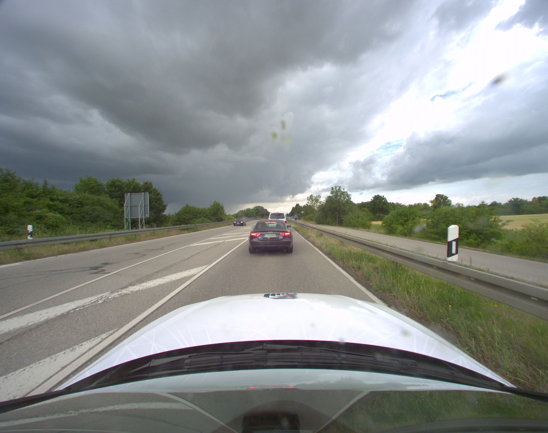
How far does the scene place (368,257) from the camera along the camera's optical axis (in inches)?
251

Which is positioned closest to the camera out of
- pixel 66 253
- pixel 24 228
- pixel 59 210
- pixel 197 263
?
pixel 197 263

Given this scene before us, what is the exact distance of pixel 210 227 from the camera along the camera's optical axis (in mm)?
29069

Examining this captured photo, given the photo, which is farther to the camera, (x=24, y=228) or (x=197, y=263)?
(x=24, y=228)

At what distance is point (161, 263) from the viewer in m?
6.85

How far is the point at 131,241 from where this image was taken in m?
13.0

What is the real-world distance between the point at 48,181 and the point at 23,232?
9.53 metres

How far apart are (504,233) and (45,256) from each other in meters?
19.4

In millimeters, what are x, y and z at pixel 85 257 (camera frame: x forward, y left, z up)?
(8151, 7646, -1664)

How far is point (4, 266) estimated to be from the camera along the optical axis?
671 cm

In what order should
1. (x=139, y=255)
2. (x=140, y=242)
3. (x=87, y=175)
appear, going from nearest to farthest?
(x=139, y=255) < (x=140, y=242) < (x=87, y=175)

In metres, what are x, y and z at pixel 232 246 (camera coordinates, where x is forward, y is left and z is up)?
(10.67, 2.36, -1.60)

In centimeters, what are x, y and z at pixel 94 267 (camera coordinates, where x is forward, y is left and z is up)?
(638, 569, -161)

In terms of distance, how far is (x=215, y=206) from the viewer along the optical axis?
44.9 meters

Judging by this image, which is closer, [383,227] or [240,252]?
[240,252]

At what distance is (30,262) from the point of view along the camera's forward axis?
7.40 meters

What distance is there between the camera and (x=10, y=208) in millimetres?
15726

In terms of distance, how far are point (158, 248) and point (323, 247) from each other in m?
8.13

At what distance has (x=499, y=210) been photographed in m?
76.8

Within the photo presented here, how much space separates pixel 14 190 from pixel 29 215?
6684mm

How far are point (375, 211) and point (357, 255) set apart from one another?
233ft

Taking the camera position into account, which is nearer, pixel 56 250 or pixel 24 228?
pixel 56 250

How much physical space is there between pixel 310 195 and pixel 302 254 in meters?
40.4
